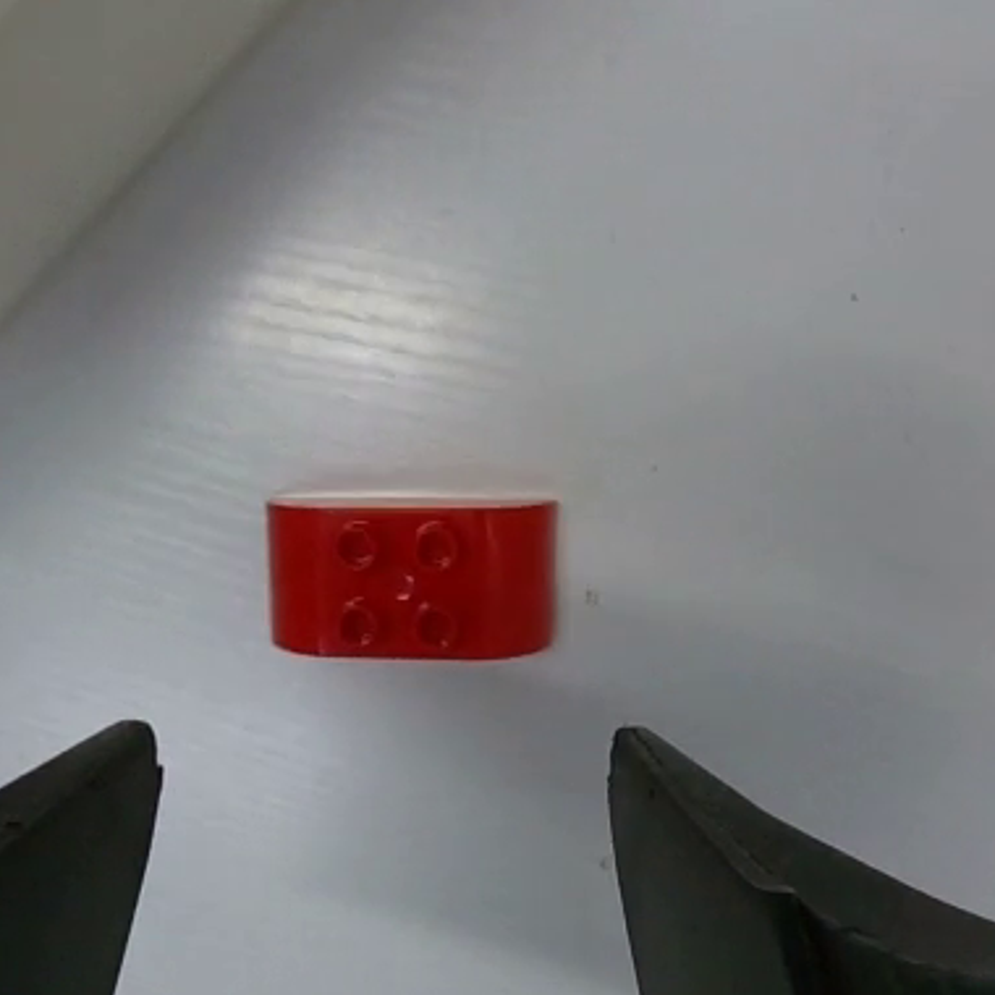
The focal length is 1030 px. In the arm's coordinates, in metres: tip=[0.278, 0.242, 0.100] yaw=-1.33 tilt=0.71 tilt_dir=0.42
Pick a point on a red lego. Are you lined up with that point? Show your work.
Red lego: at (380, 579)
Spot straight below the gripper: (440, 656)
Gap right in the picture ~ -0.013 m
Gap up in the picture ~ 0.015 m
Picture right, in the arm's axes = (cos(yaw), sin(yaw)) = (cos(-1.33), sin(-1.33)) = (0.238, -0.971)
Picture up, in the arm's axes = (-sin(yaw), cos(yaw)) = (0.971, 0.238)
Move = gap right * picture right + gap up * picture up = -0.013 * (0.238, -0.971) + 0.015 * (0.971, 0.238) = (0.011, 0.016) m
Target = tip + move = (0.278, 0.242) + (0.011, 0.016) = (0.289, 0.258) m
Distance to move = sqrt(0.011**2 + 0.016**2) = 0.019 m
Lined up (within 0.02 m)? 0.019 < 0.02, so yes
